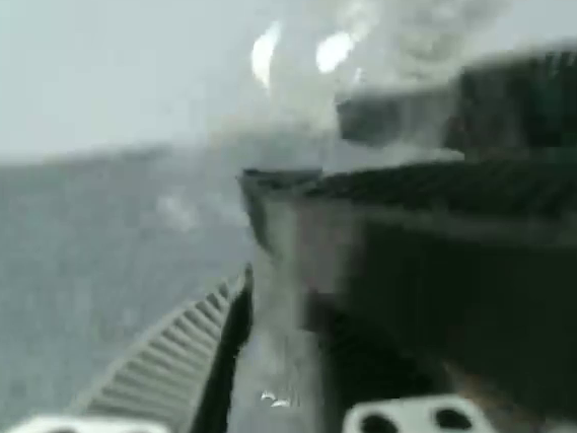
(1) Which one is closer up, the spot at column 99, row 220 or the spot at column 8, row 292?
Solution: the spot at column 8, row 292
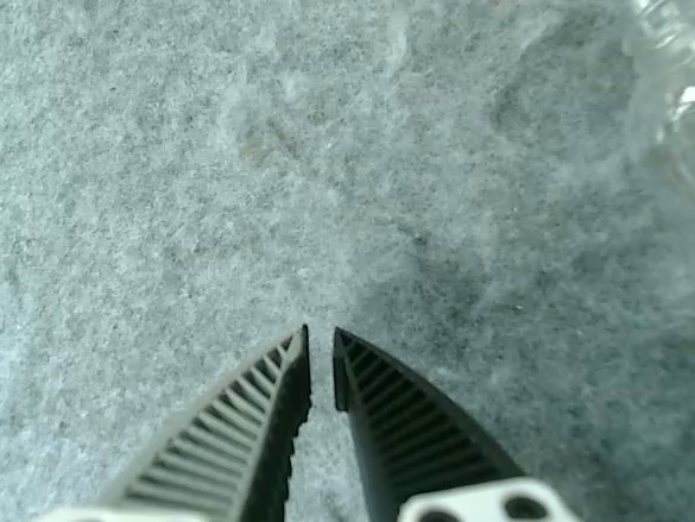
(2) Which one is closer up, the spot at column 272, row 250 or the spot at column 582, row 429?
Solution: the spot at column 582, row 429
